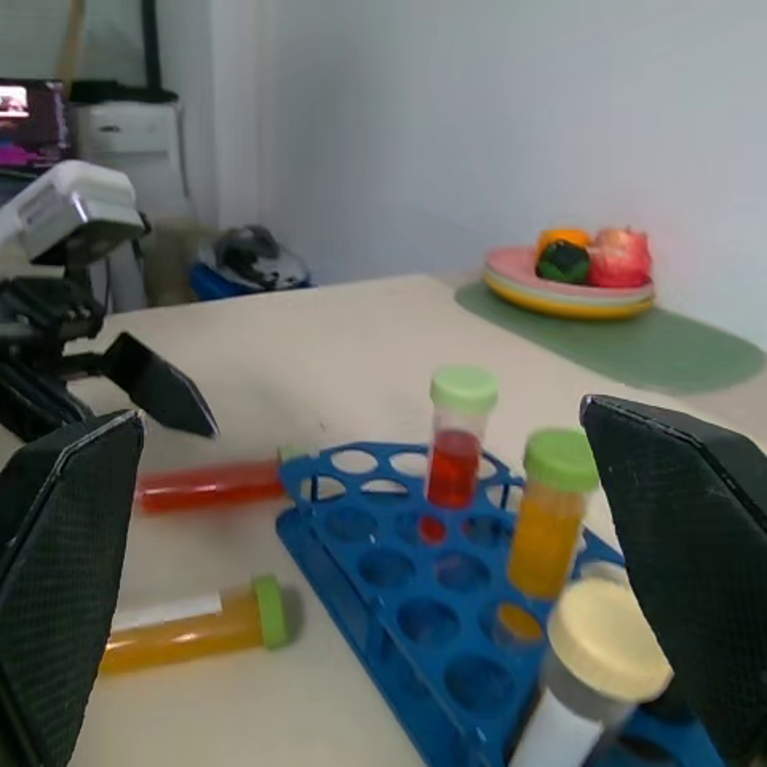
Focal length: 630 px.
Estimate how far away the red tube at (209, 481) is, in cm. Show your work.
Physical size ≈ 2.7 cm
Edges: (208, 467), (213, 508)
Size in the image = sqrt((213 - 208)^2 + (508 - 467)^2) = 41 px
Distance = focal length * physical size / size in the image = 630 * 2.7 / 41 = 41.5 cm
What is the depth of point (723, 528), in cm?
6.9
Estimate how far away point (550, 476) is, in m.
0.265
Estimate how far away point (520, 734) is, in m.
0.212
